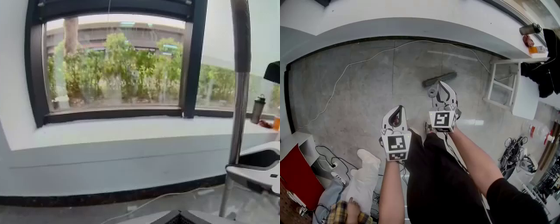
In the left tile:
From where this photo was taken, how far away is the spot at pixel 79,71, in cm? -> 82.6 centimetres
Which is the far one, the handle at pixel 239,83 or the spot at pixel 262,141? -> The spot at pixel 262,141
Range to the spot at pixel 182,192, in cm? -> 62.4 centimetres
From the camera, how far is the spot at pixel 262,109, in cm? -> 71.0 centimetres
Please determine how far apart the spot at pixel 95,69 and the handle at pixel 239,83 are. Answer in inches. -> 32.2 inches
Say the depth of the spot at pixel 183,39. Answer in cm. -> 78.6 centimetres
